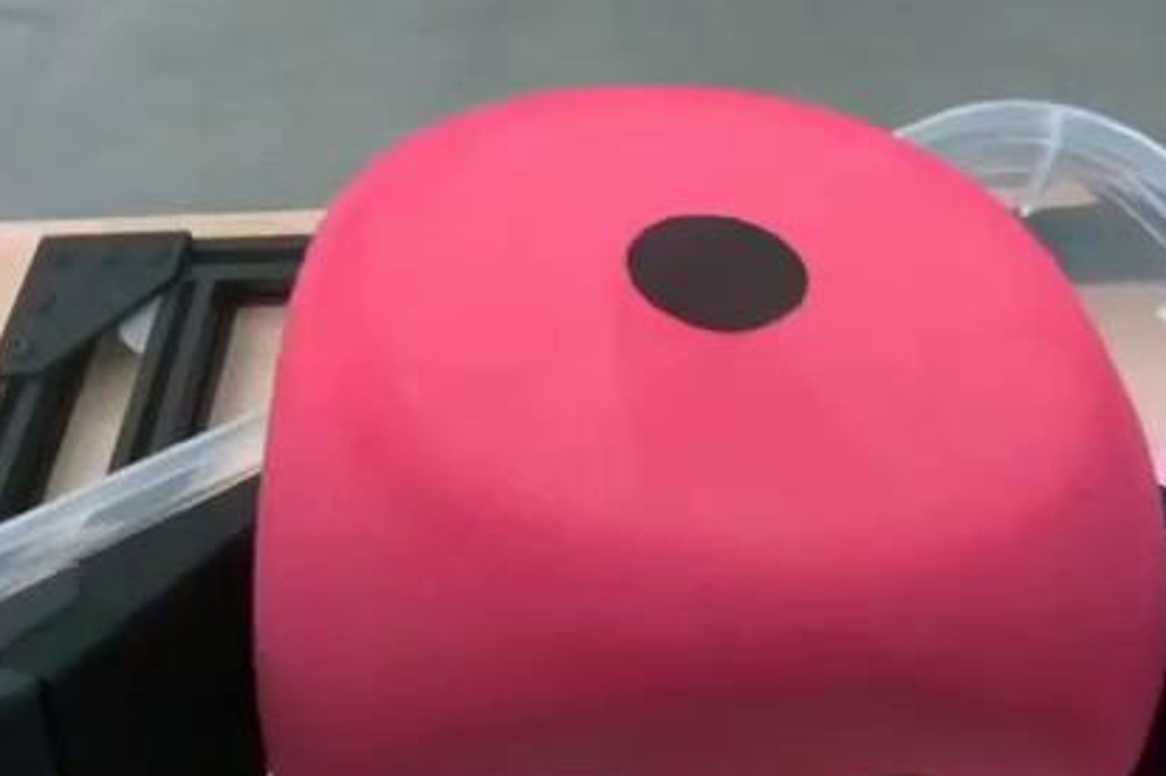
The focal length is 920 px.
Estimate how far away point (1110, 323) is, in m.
0.319
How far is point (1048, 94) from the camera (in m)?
1.470
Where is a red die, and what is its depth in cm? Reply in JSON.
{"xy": [712, 461], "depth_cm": 7.2}
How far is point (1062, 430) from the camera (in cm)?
7.8
